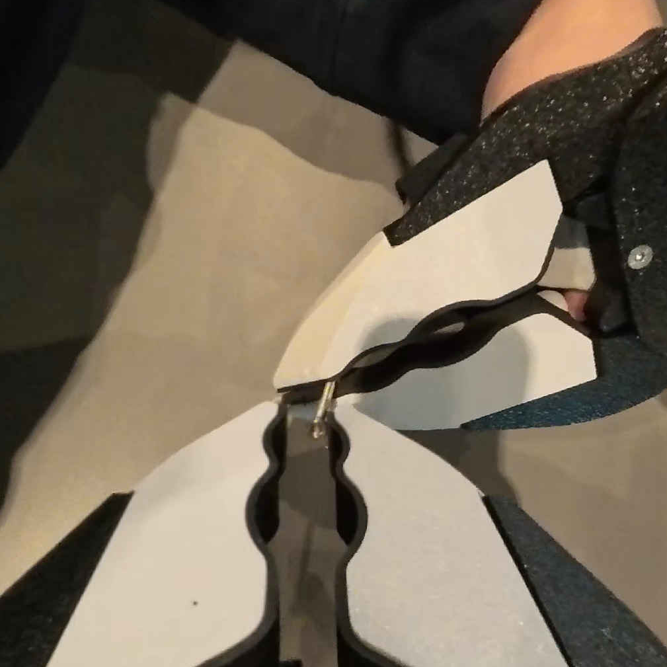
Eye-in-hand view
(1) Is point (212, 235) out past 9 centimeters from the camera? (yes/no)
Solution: Yes
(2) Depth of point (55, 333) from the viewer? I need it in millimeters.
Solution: 206 millimeters or so.
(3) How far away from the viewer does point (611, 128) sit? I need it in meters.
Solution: Roughly 0.143 meters.
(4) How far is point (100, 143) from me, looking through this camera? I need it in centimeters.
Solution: Somewhere near 23.7 centimeters.
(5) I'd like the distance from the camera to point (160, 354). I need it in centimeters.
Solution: Estimated at 20.8 centimeters.
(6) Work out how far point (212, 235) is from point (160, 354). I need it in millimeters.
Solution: Roughly 54 millimeters in a straight line.
